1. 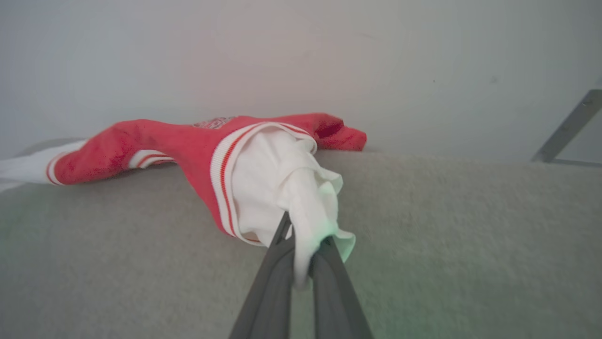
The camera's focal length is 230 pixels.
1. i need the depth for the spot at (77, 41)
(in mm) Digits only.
320
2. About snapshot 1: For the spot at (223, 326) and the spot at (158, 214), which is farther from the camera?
spot at (158, 214)
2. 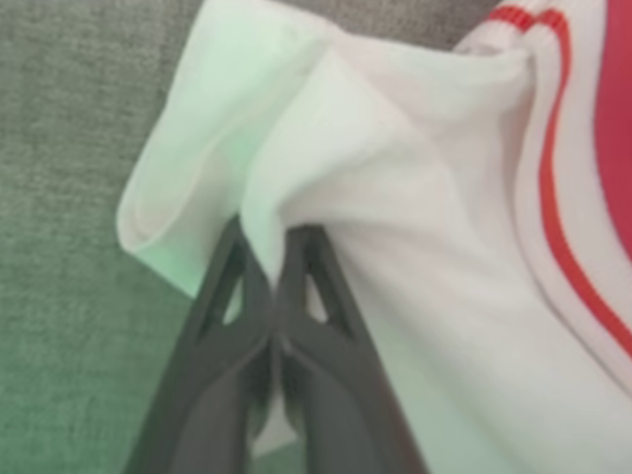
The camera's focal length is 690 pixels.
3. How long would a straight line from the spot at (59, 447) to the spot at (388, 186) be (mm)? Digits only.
59
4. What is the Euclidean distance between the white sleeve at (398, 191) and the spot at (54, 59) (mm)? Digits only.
51
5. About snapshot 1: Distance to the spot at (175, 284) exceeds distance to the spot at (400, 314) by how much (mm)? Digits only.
40
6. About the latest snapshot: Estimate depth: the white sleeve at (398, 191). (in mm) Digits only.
96
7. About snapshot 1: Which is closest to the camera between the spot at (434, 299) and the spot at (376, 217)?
spot at (434, 299)
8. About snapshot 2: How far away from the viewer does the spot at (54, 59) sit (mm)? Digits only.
91
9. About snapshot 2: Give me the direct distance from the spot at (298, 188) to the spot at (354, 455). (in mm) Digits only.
34
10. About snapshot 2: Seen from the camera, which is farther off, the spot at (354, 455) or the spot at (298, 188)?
spot at (298, 188)
